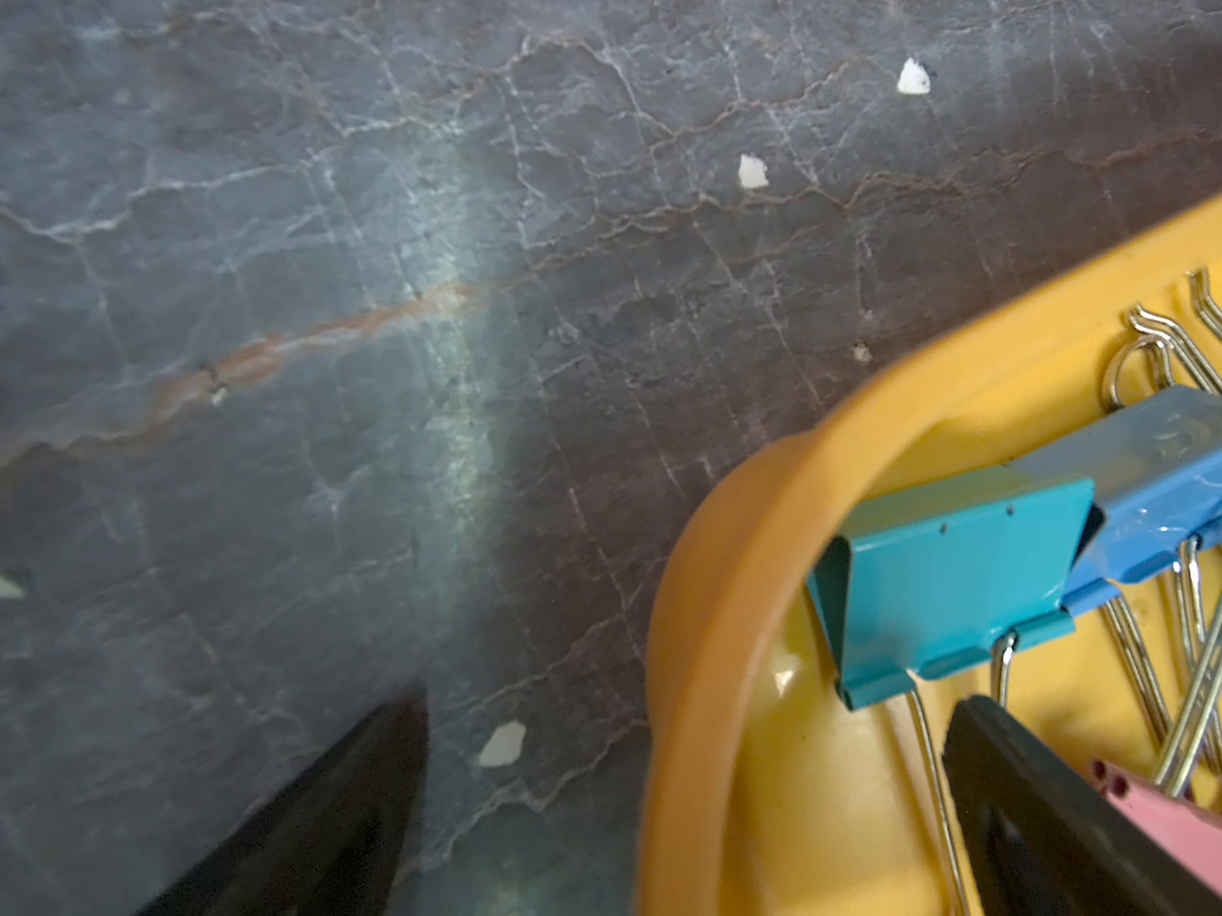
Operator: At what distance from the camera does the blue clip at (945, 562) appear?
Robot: Roughly 9.8 centimetres from the viewpoint.
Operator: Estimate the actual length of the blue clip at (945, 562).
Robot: That's around 5.1 centimetres.
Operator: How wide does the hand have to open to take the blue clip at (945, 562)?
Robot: Around 3.5 centimetres, I'd say.
